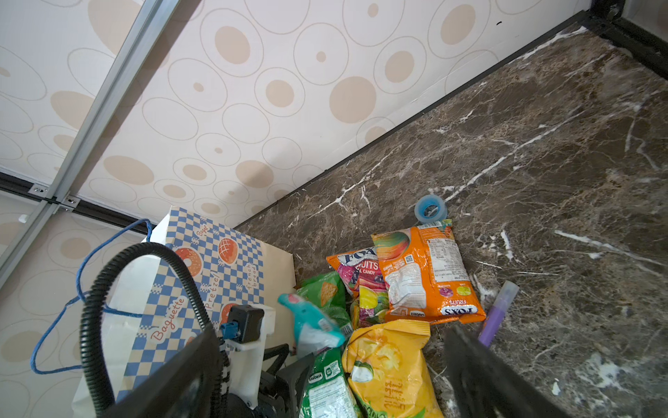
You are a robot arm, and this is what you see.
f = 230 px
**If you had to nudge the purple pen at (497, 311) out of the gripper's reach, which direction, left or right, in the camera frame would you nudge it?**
right

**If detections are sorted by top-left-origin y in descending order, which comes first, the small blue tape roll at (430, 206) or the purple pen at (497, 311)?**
the purple pen

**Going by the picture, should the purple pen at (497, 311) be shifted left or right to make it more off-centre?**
right

